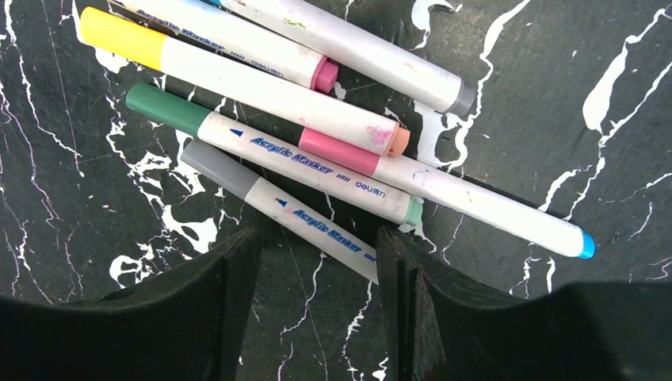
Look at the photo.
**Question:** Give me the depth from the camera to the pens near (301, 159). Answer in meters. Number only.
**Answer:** 0.135

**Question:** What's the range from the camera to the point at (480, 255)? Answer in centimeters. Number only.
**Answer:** 15.0

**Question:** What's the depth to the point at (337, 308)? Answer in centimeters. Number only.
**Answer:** 17.3

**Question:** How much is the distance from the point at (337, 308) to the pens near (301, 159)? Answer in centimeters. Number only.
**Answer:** 8.2

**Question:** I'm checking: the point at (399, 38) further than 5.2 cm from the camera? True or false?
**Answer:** true

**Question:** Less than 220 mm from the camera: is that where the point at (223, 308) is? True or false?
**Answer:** true

